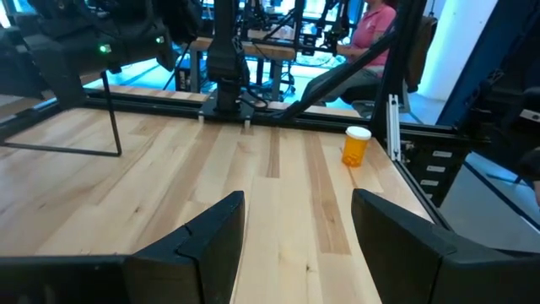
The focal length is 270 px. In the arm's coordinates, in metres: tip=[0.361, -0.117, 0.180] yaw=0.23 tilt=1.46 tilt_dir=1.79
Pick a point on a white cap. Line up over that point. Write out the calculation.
White cap: at (357, 132)
Where the gripper would land: below the picture
Offset right in the picture ~ 0.161 m
Offset up in the picture ~ 0.389 m
Picture right, in the arm's axes = (cos(yaw), sin(yaw)) = (cos(0.23), sin(0.23)) = (0.974, 0.228)
Picture up, in the arm's axes = (-sin(yaw), cos(yaw)) = (-0.228, 0.974)
Move = offset right * picture right + offset up * picture up = 0.161 * (0.974, 0.228) + 0.389 * (-0.228, 0.974) = (0.068, 0.416) m
Goal = tip + move = (0.361, -0.117) + (0.068, 0.416) = (0.429, 0.299) m
Distance to move = sqrt(0.068**2 + 0.416**2) = 0.422 m
Lined up to begin with (within 0.02 m)? 0.422 >= 0.02, so no
